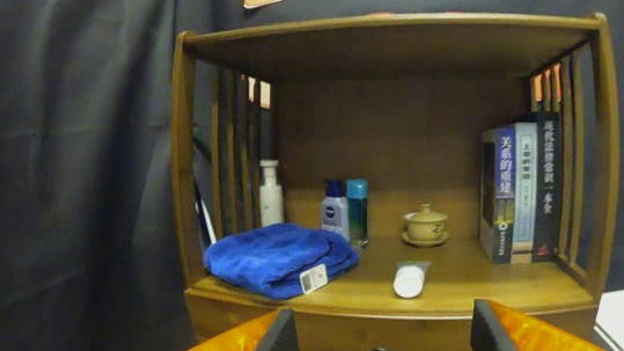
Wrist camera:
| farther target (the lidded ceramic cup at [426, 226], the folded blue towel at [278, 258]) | The lidded ceramic cup |
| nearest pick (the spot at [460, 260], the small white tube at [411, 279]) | The small white tube at [411, 279] |
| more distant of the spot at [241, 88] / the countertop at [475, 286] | The spot at [241, 88] |
